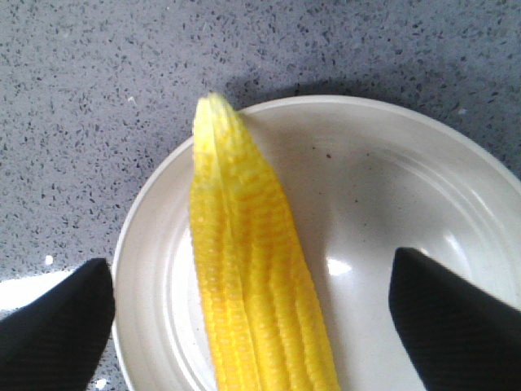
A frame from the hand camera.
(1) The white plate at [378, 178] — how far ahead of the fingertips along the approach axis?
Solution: 65mm.
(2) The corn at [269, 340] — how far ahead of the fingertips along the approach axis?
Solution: 22mm.
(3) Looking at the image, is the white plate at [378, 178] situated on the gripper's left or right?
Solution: Right.
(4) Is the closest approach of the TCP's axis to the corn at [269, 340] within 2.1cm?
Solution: No.
